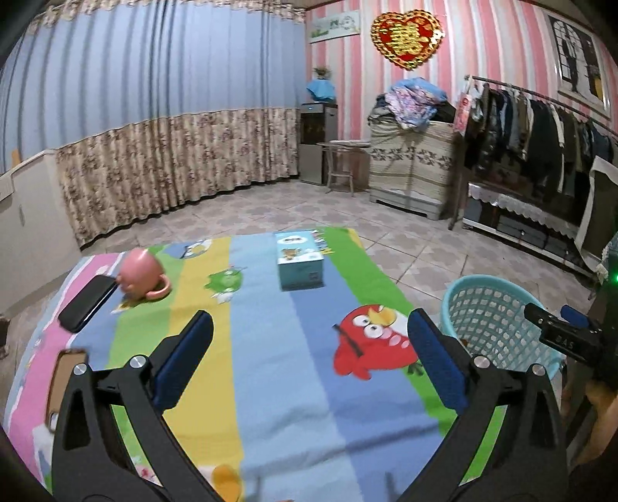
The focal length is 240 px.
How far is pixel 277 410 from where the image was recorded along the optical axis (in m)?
0.197

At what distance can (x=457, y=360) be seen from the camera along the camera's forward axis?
64mm

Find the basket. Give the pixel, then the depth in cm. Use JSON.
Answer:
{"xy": [498, 328], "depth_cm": 35.3}

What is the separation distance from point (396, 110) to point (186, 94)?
1.976 m

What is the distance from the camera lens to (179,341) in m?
0.077

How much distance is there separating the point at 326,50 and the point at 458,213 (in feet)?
8.320

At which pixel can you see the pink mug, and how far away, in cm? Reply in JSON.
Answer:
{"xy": [141, 276], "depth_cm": 32.1}

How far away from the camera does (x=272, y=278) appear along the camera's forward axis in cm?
40.1

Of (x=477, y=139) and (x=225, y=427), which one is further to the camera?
(x=477, y=139)

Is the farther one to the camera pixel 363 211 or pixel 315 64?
pixel 315 64

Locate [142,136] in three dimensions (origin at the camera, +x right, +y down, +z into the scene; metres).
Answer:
(-1.517, -0.995, 1.615)

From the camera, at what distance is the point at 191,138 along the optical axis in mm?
2021

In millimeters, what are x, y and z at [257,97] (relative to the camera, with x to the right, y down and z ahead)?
(-590, -1715, 2338)

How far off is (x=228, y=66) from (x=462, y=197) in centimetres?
275.1

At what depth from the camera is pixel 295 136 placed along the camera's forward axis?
2.877 metres

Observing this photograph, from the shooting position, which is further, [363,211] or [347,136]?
[347,136]

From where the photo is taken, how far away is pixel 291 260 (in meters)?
0.369

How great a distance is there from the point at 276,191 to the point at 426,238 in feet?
5.551

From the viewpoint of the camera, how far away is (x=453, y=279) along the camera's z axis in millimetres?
1164
